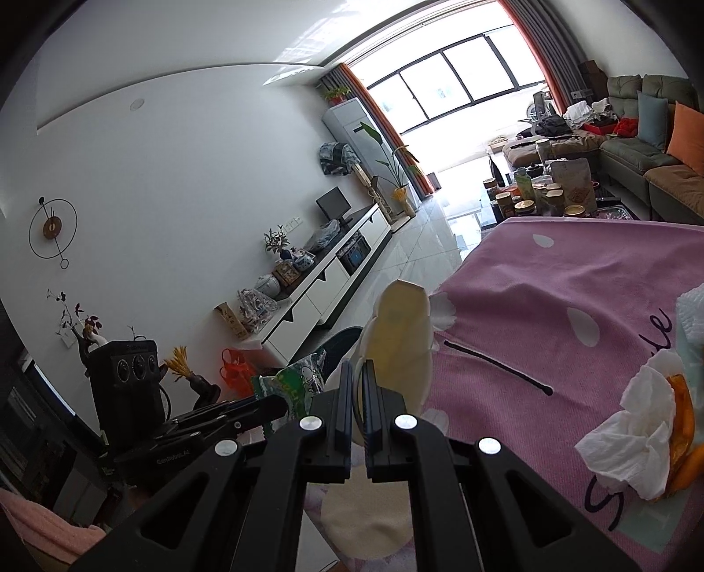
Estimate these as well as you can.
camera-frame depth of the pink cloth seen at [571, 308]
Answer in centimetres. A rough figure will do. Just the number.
15
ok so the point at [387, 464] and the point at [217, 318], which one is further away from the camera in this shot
point at [217, 318]
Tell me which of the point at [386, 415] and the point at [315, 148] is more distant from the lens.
point at [315, 148]
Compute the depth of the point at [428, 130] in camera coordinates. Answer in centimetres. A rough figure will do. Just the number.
337
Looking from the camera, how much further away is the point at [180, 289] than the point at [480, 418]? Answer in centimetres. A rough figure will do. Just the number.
121
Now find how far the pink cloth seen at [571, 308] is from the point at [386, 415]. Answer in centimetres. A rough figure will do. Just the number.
16
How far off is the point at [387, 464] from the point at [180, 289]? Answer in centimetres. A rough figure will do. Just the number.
165
